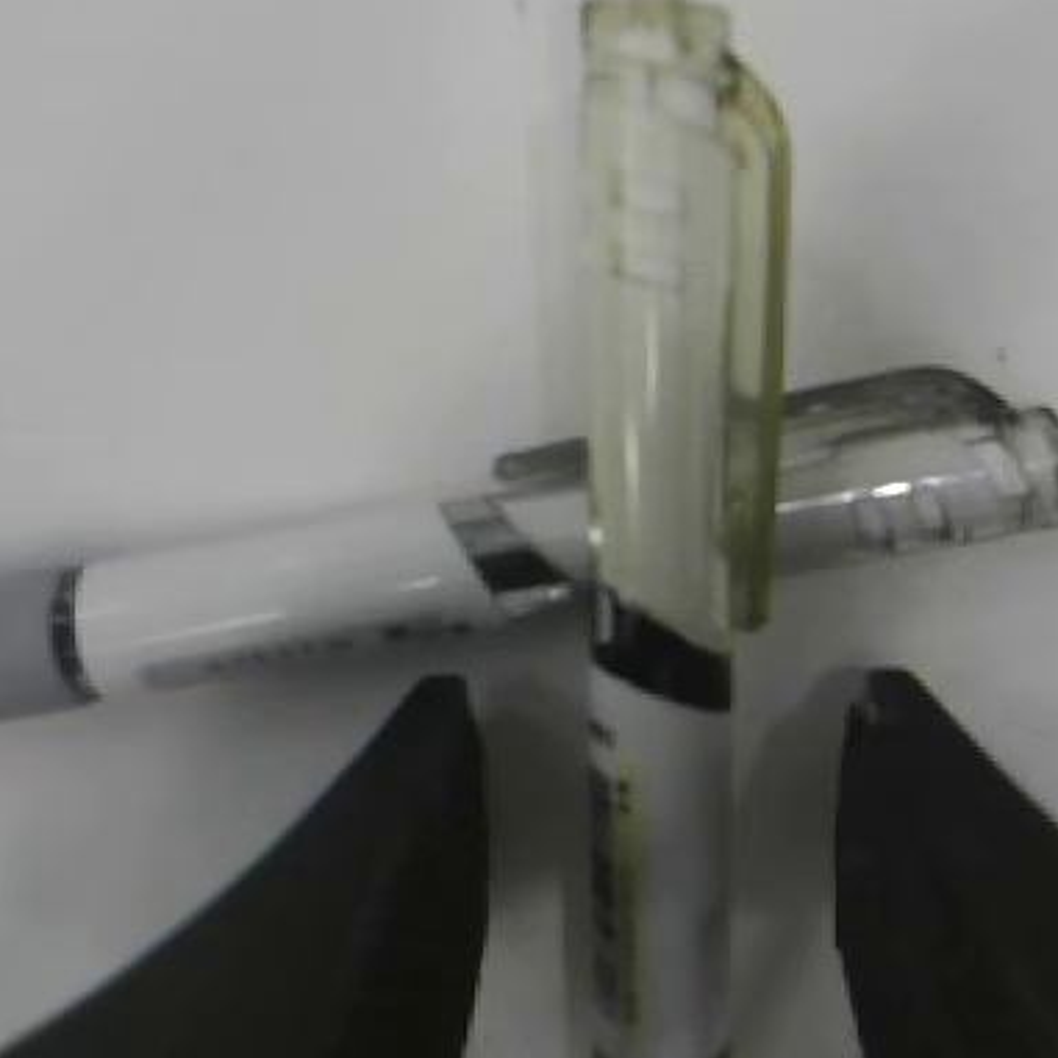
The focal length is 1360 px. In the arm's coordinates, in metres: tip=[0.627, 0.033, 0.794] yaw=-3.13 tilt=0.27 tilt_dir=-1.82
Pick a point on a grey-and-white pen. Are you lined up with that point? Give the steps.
Grey-and-white pen: at (276, 603)
Going straight down, the gripper lands at: (655, 713)
Gap right in the picture: about -0.031 m
Gap up in the picture: about 0.012 m
Picture right, in the arm's axes = (cos(yaw), sin(yaw)) = (cos(-3.13), sin(-3.13)) = (-1.000, -0.012)
Picture up, in the arm's axes = (-sin(yaw), cos(yaw)) = (0.012, -1.000)
Move = gap right * picture right + gap up * picture up = -0.031 * (-1.000, -0.012) + 0.012 * (0.012, -1.000) = (0.031, -0.012) m
Target = tip + move = (0.627, 0.033) + (0.031, -0.012) = (0.658, 0.021) m
Distance to move = sqrt(0.031^2 + (-0.012)^2) = 0.033 m
Lined up (within 0.02 m)? 0.033 >= 0.02, so no
